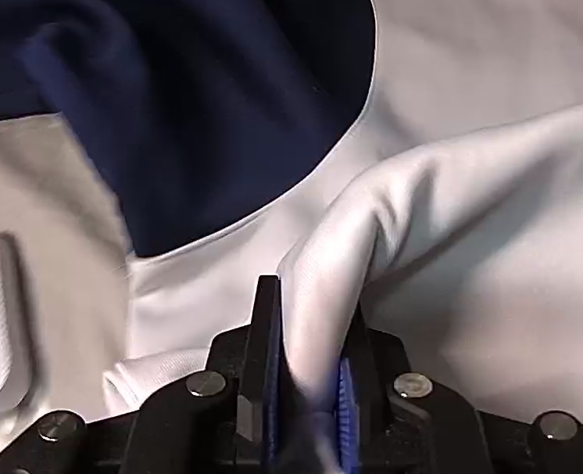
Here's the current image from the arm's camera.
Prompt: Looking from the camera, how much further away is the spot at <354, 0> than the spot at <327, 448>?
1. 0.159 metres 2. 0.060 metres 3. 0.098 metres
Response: 1. 0.159 metres

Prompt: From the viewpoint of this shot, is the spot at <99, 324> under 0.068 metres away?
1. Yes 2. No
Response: 2. No

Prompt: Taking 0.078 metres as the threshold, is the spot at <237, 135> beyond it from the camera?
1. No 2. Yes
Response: 2. Yes

